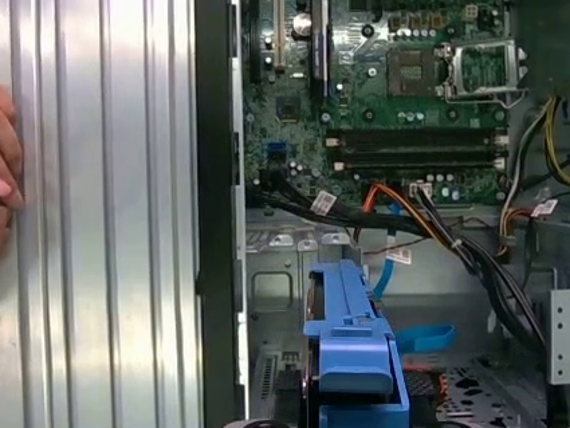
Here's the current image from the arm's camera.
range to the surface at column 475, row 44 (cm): 45.2
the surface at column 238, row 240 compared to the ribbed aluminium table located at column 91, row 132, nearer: surface at column 238, row 240
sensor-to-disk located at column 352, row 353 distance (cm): 13.3
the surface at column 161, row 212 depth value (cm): 49.2
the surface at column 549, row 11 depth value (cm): 39.4
